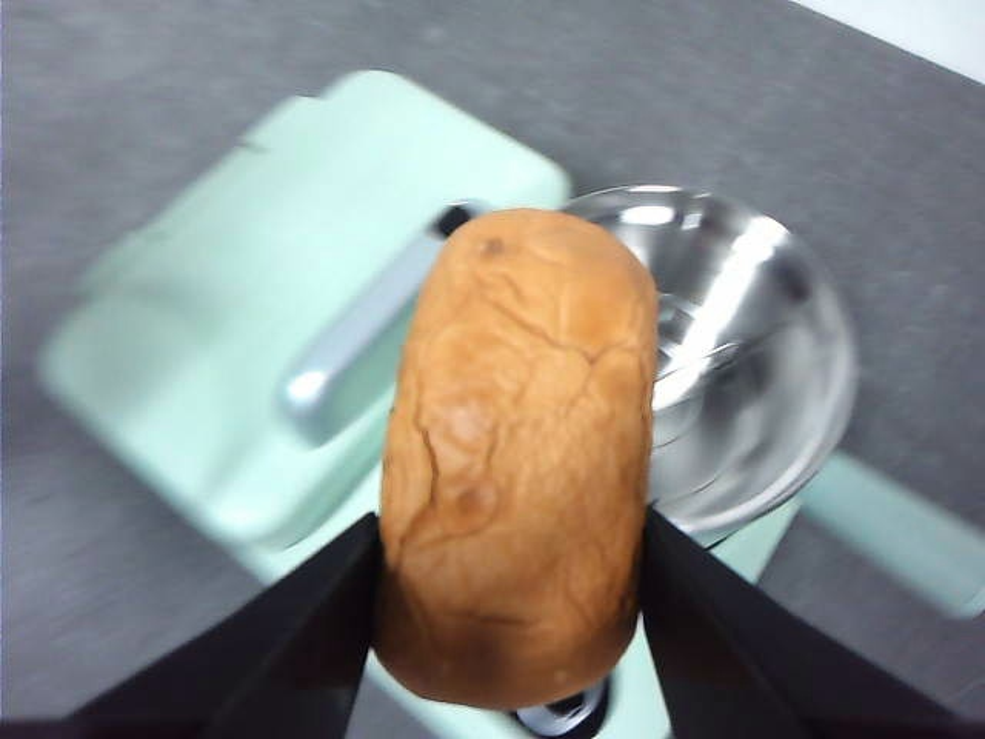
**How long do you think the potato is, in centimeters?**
8.5cm.

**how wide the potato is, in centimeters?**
4.2cm.

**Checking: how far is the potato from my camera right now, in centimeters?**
10.3cm.

